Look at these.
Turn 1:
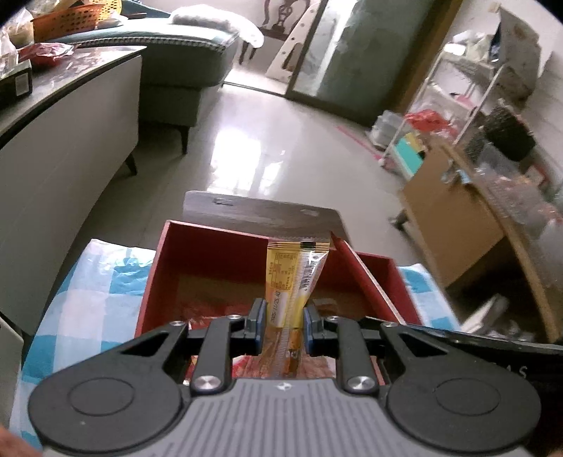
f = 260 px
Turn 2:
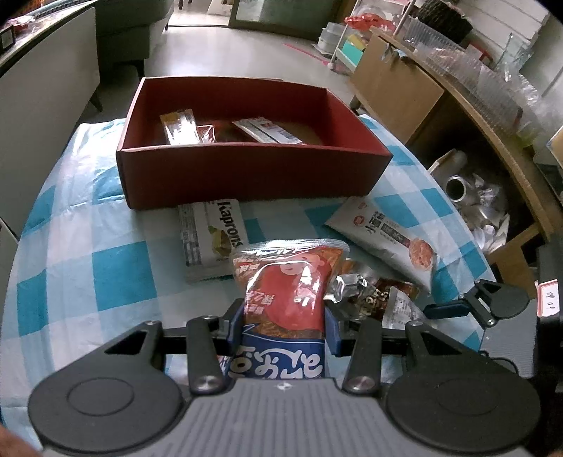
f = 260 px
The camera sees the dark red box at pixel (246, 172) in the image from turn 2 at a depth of 0.232 m.
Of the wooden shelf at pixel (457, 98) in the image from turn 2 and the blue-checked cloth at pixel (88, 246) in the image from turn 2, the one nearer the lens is the blue-checked cloth.
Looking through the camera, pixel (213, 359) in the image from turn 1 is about 0.071 m away.
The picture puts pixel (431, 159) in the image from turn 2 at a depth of 0.678 m.
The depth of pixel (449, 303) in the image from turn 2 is 0.226 m.
